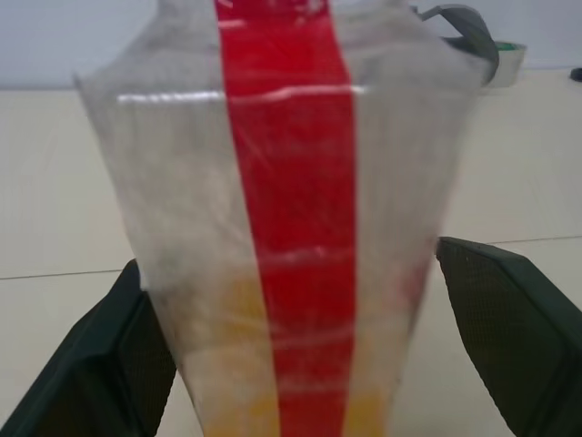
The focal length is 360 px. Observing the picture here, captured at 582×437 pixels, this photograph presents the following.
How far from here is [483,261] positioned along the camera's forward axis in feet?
0.250

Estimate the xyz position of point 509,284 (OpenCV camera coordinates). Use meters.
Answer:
(0.043, 0.012, 0.069)

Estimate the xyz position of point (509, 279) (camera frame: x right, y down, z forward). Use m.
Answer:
(0.043, 0.012, 0.069)

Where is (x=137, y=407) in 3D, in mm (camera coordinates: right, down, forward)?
(-27, 34, 64)

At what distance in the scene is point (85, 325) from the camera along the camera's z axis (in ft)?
0.203

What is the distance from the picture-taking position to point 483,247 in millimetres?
82

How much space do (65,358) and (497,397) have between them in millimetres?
81

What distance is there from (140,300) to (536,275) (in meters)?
0.077

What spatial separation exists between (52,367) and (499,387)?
8.3 cm

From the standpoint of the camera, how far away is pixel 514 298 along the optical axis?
6.8cm

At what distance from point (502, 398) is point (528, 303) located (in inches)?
0.84

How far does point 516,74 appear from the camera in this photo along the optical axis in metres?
0.491

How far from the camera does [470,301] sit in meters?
0.082

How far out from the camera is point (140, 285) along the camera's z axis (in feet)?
0.226

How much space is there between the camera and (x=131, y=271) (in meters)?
0.072

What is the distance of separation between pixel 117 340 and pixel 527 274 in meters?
0.077

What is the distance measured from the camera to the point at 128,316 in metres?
0.063
